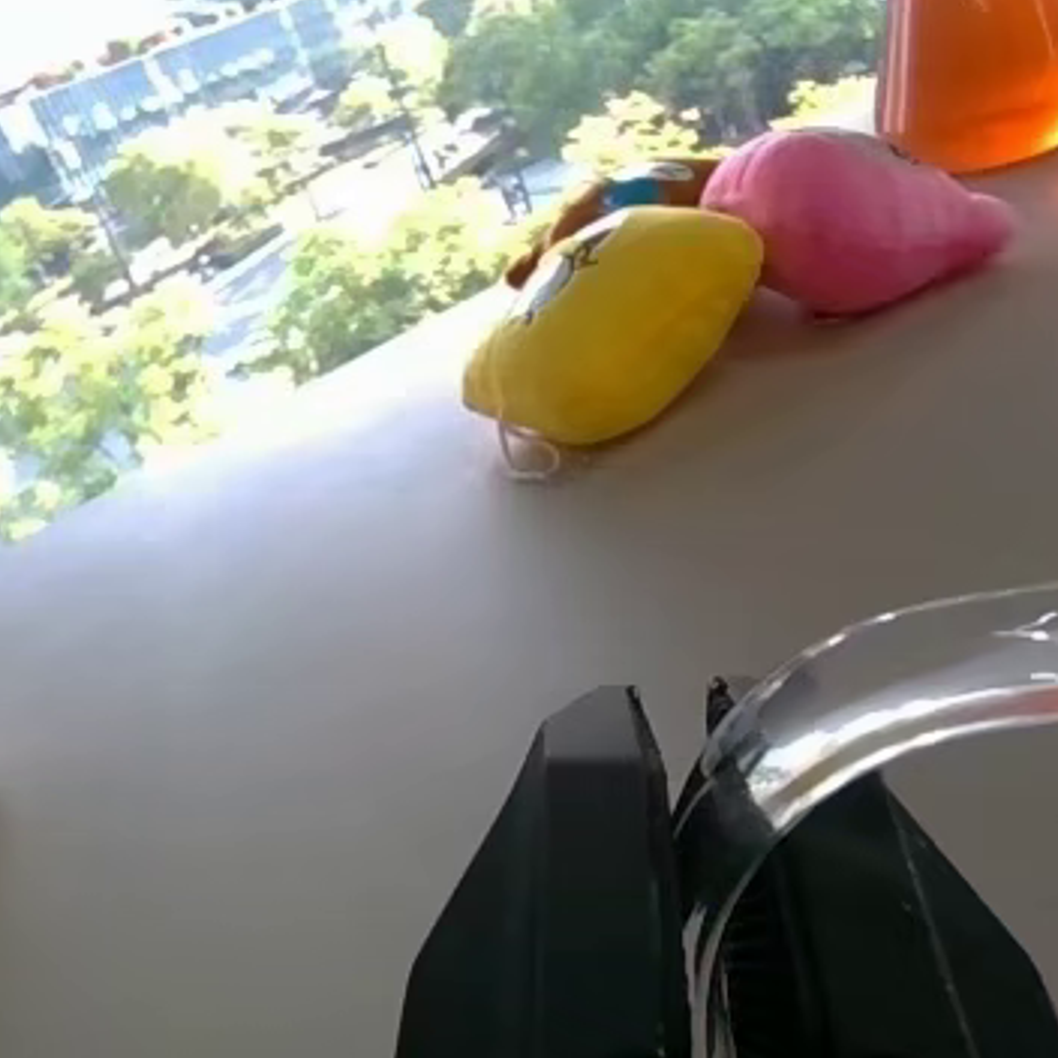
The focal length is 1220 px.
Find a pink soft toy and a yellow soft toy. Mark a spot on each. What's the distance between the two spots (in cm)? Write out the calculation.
Pink soft toy: at (852, 217), depth ≈ 37.1 cm
Yellow soft toy: at (626, 317), depth ≈ 35.8 cm
Offset across the image ≈ 7.8 cm
Depth offset = 37.1 − 35.8 = 1.3 cm
Distance = √(offset across the image² + depth offset²) = √(7.8² + 1.3²) = 7.9 cm
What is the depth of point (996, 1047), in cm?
6.3
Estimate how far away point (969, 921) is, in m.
0.070
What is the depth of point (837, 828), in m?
0.075
